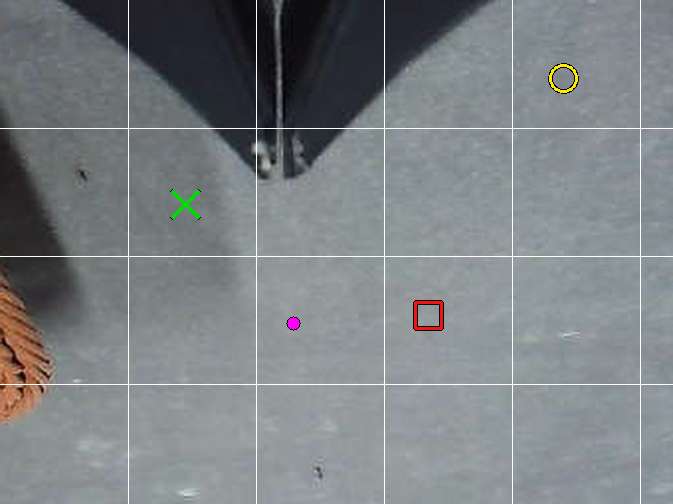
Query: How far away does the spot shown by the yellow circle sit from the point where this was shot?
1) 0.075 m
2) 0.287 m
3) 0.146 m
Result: 2) 0.287 m
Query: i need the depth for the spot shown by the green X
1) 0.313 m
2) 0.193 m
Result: 1) 0.313 m
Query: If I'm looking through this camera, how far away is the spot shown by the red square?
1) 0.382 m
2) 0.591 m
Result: 1) 0.382 m
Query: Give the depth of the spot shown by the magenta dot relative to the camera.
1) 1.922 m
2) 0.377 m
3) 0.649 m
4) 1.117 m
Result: 2) 0.377 m
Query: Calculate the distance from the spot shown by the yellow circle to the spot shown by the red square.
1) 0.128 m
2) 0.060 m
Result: 1) 0.128 m
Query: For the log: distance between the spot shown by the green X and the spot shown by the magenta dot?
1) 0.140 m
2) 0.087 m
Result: 2) 0.087 m
